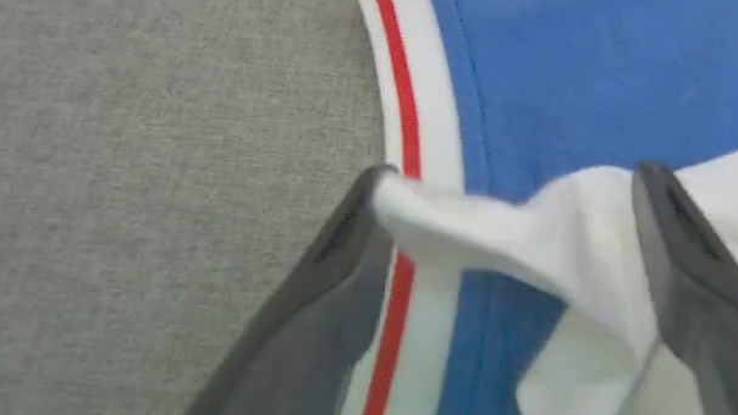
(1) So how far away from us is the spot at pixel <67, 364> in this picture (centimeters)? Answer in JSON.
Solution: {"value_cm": 14.1}
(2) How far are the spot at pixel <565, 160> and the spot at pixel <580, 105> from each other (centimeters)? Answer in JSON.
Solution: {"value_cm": 1.9}
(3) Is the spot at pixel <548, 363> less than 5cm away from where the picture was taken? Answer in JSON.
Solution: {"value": false}
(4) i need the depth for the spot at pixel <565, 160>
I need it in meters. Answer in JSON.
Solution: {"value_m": 0.144}
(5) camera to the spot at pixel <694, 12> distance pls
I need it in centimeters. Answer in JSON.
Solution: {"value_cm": 16.4}
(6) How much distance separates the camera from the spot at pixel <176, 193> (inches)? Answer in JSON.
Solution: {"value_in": 6.1}
